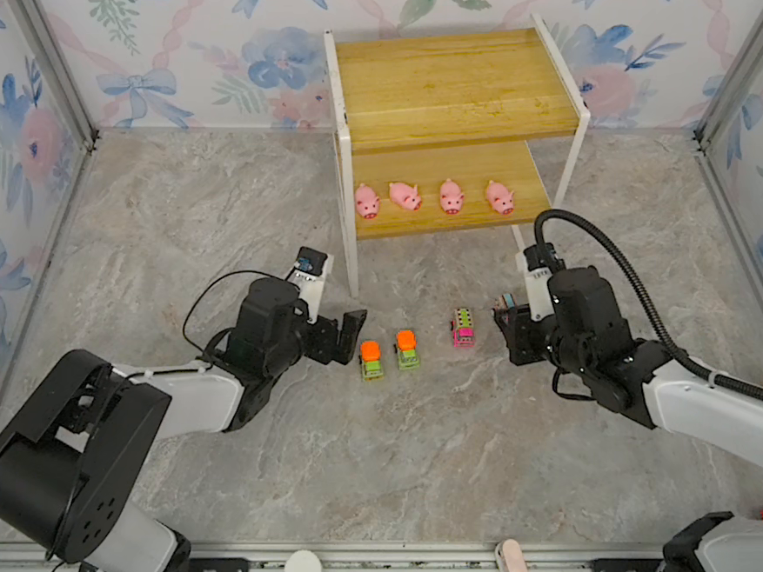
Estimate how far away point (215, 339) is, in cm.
74.2
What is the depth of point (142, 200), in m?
1.129
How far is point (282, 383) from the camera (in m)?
0.920
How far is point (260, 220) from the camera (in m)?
1.102
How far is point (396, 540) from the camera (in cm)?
79.8
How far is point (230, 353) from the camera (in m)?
0.738
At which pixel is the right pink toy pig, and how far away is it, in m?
(499, 197), 0.898 m
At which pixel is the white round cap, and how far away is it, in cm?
(304, 570), 70.6 cm
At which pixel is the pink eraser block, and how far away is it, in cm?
(512, 552), 75.5 cm
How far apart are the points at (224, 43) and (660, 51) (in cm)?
75.2
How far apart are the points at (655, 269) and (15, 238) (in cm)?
100.2
